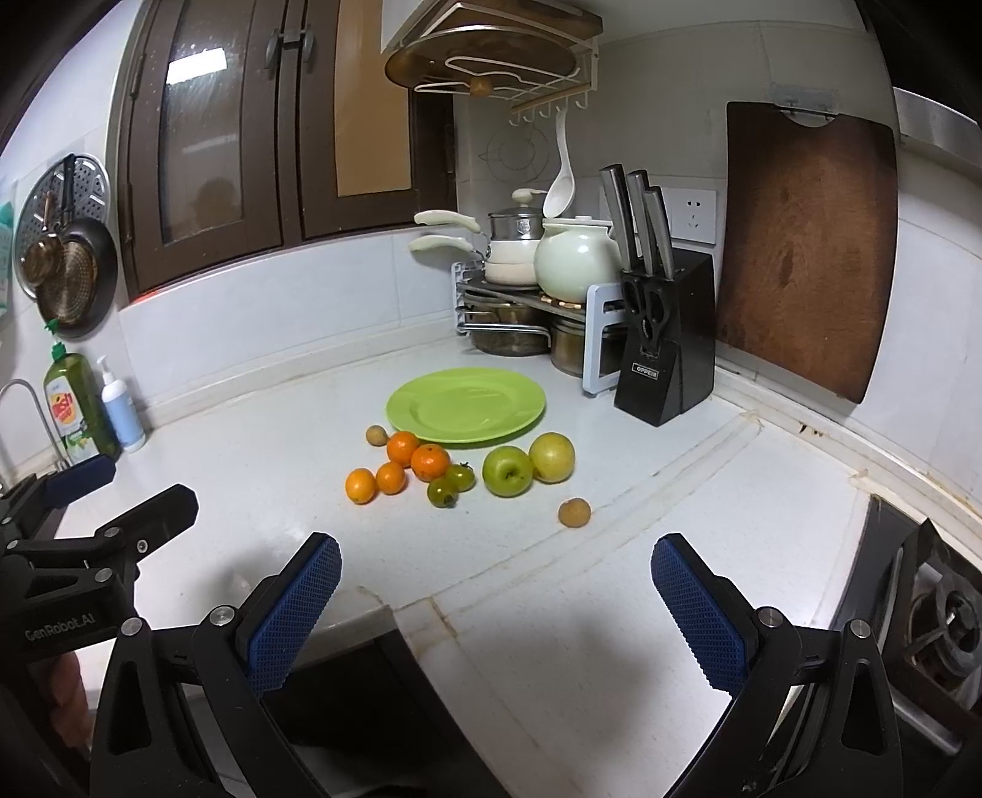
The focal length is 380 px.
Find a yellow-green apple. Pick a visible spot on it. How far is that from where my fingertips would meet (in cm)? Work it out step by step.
Where the fingertips would meet: at (500, 526), depth ≈ 12.9 cm
Yellow-green apple: at (551, 456), depth ≈ 37.2 cm
Ahead = object depth - fingertip depth = 37.2 - 12.9 = 24.3 cm
Right of the fingertips ≈ 5.3 cm
Down from the fingertips ≈ -0.3 cm
Distance = sqrt(ahead^2 + right^2 + down^2) = sqrt(24.3^2 + 5.3^2 + (-0.3)^2) = 24.9 cm
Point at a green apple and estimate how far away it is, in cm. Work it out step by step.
Location: (507, 471)
Edges: (507, 445), (507, 497)
Apparent span = 497 - 445 = 52 px
Physical span ≈ 5.0 cm
Depth = focal length * physical span / apparent span = 380 * 5.0 / 52 = 36.5 cm
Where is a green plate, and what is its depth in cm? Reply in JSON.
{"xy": [467, 406], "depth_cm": 54.2}
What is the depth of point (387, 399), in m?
0.577
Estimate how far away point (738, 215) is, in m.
0.403
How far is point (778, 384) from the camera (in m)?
0.467
